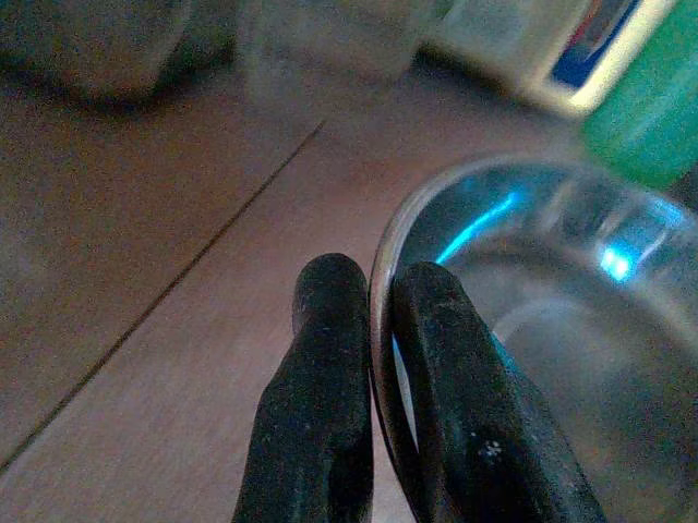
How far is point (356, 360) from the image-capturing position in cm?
6.5

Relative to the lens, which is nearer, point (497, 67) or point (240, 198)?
point (240, 198)

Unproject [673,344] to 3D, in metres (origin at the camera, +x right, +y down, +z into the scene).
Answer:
(0.117, 0.031, 0.160)

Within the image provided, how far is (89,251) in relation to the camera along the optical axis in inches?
5.32

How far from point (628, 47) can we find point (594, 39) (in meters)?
0.015

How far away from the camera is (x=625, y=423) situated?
14.2 cm

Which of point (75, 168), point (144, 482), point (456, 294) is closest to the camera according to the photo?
point (456, 294)

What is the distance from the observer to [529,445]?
0.055m

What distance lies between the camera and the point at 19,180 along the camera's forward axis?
0.472 ft

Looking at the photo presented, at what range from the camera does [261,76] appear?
0.198 meters

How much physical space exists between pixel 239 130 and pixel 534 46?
15.2 centimetres

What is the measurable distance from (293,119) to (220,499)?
156 mm

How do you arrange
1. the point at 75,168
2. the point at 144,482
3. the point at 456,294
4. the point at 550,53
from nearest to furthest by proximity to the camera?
the point at 456,294 → the point at 144,482 → the point at 75,168 → the point at 550,53

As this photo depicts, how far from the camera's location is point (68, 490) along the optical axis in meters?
0.098

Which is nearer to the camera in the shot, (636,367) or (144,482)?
(144,482)

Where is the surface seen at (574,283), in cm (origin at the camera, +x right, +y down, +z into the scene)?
(8.4, 0.9, 16.7)

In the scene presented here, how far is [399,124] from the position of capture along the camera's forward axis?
0.216m

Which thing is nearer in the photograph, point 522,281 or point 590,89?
point 522,281

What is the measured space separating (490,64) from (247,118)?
5.21 inches

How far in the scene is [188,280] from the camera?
13.7 centimetres

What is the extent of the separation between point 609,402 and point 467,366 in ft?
0.369

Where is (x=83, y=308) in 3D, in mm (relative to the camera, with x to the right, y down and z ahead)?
(-77, 13, 123)

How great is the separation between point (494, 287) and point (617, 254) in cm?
5.4
